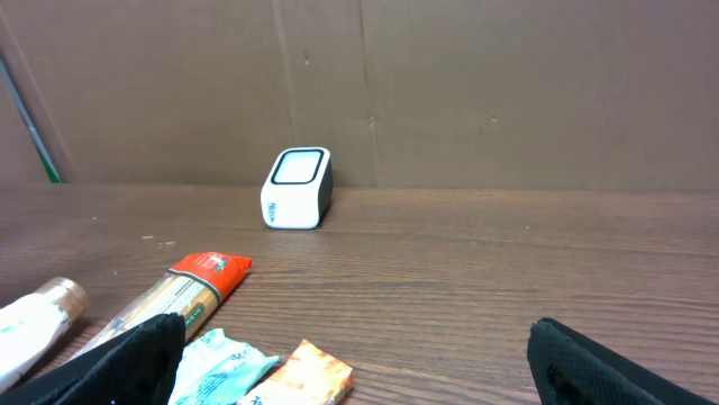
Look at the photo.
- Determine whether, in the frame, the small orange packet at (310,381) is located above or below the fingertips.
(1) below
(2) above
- 1
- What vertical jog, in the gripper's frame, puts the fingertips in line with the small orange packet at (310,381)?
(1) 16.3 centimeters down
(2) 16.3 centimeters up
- 1
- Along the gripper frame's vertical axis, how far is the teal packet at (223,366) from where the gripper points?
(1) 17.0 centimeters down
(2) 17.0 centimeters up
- 1
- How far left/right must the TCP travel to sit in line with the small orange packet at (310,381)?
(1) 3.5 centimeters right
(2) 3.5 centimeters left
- 2
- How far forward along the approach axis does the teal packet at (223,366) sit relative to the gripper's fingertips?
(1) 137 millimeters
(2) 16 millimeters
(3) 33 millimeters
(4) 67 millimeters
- 1
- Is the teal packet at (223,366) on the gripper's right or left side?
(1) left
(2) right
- 1
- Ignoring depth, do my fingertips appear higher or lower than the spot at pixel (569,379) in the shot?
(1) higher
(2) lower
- 1
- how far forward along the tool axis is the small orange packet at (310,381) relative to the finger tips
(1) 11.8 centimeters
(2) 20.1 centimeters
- 1
